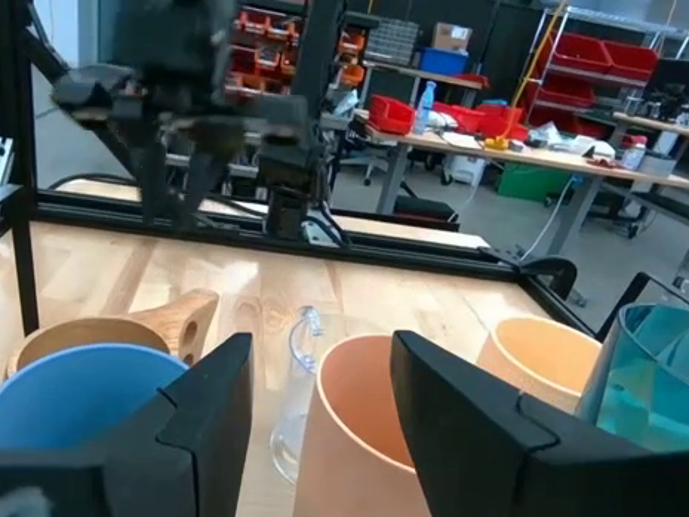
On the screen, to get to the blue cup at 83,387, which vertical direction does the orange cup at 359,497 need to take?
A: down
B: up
B: up
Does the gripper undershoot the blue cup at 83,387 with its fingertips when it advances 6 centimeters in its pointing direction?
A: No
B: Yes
B: Yes
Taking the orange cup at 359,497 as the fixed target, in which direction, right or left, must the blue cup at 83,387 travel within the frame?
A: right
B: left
A: right
